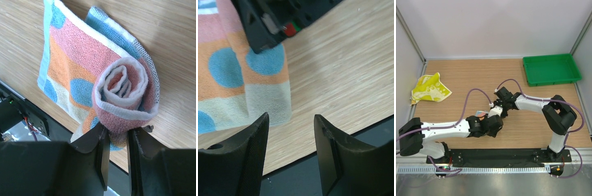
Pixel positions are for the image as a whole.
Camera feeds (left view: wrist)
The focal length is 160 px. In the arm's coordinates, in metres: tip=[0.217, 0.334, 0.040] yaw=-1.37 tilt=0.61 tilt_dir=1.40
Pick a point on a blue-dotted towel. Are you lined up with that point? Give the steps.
Blue-dotted towel: pixel (125, 87)
Where the gripper would land, going straight down: (134, 101)
Gap right in the picture ≈ 0.006 m, ignoring height (the point only appears left of the landing spot because of the viewpoint)
Gap up in the picture ≈ 0.035 m
Picture right, in the arm's axes = (cos(yaw), sin(yaw)) = (cos(-1.37), sin(-1.37)) = (0.199, -0.980)
Picture up, in the arm's axes = (-sin(yaw), cos(yaw)) = (0.980, 0.199)
Move = gap right × picture right + gap up × picture up = 0.006 × (0.199, -0.980) + 0.035 × (0.980, 0.199) = (0.035, 0.001) m
New position = tip + move = (0.217, 0.334) + (0.035, 0.001) = (0.252, 0.335) m
Length of the move = √(0.035² + 0.001²) = 0.035 m
Lined up (within 0.02 m)? 0.035 ≥ 0.02, so no
